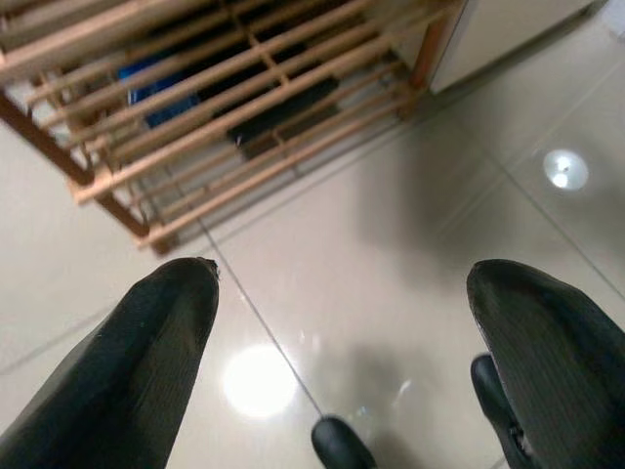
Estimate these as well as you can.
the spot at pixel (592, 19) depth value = 89.8 cm.
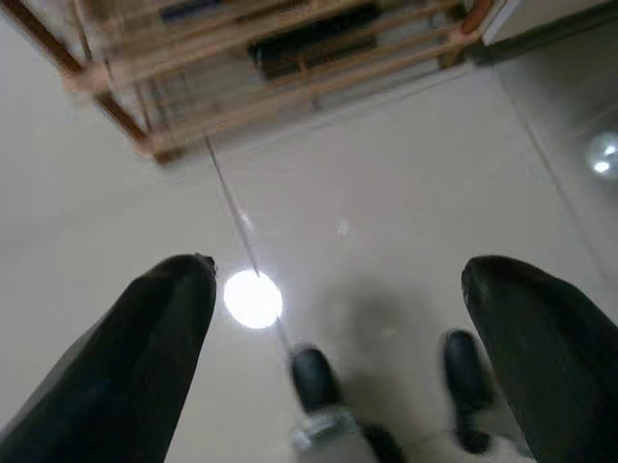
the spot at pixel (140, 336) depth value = 6.4 cm.
